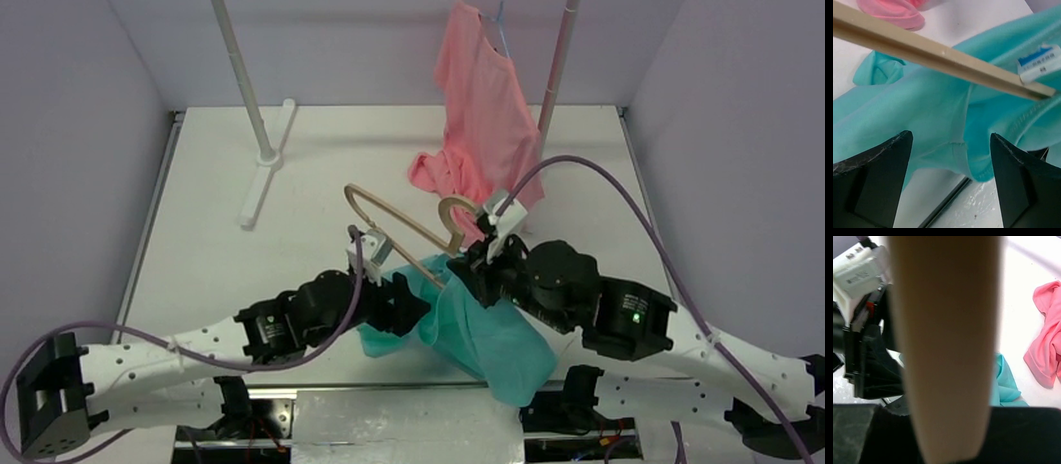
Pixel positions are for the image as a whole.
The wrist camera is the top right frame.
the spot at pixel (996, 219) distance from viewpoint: 0.316 metres
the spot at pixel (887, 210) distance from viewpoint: 0.103 metres
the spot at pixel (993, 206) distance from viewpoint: 0.320 metres
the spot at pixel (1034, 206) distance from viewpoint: 0.062 metres
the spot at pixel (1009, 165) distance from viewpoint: 0.090 metres
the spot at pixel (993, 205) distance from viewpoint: 0.321 metres
